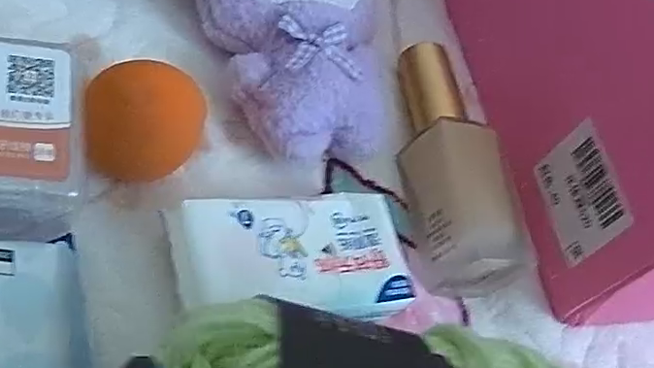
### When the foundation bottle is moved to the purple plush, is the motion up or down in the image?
up

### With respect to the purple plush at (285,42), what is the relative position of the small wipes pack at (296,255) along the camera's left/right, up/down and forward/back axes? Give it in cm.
0.3 to the right / 7.6 down / 3.0 back

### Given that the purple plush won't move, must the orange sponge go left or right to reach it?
right

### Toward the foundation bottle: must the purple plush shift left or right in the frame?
right

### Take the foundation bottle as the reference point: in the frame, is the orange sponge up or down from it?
up

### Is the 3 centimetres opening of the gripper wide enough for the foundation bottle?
no

